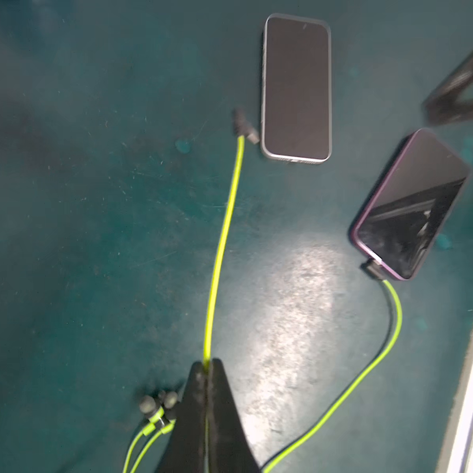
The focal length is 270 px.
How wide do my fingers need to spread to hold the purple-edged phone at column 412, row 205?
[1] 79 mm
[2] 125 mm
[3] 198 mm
1
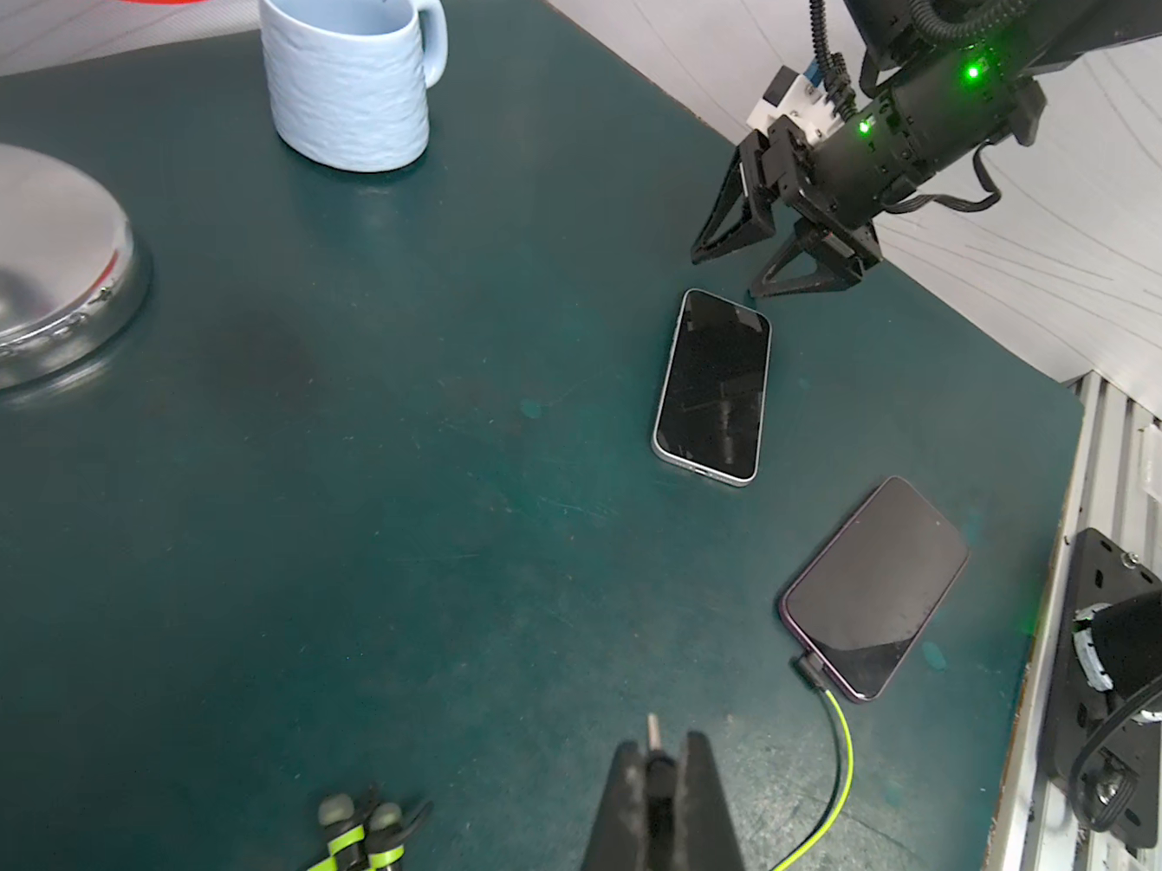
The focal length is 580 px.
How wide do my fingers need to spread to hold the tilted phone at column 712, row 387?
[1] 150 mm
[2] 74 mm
2
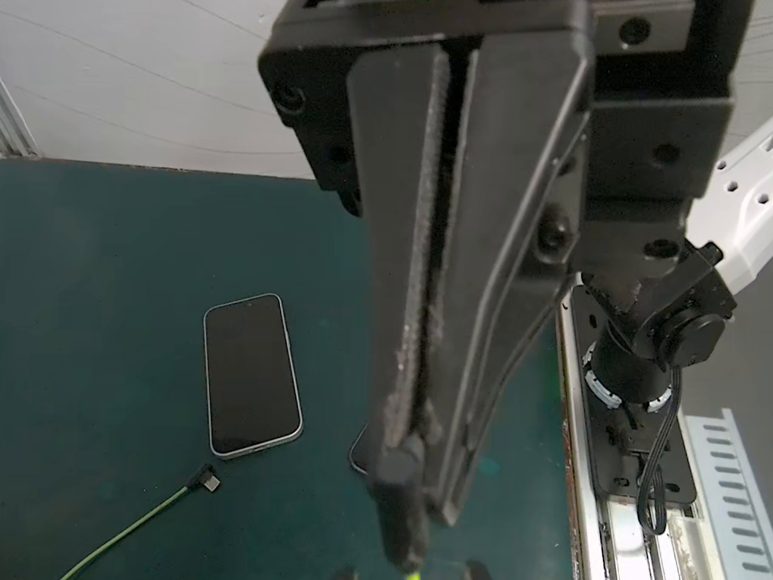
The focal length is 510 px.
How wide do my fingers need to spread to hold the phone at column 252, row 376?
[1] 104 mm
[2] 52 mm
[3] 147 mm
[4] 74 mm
4
